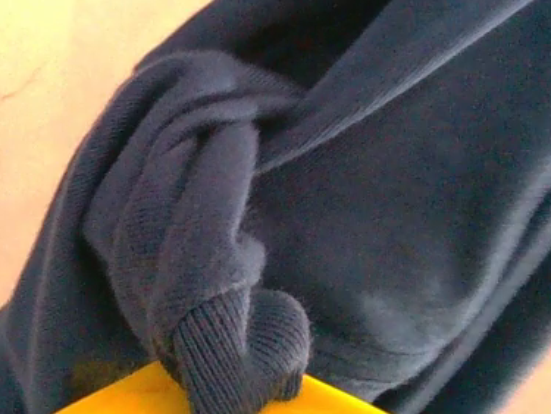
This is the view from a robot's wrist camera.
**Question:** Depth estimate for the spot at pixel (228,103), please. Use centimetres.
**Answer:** 9 cm

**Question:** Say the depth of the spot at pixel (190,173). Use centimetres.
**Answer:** 9 cm

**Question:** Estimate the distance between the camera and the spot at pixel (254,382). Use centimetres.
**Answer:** 7 cm

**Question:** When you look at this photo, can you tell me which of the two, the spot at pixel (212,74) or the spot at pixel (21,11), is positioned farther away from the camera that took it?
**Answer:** the spot at pixel (21,11)

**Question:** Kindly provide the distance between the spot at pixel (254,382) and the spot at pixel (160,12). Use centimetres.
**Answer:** 45 cm

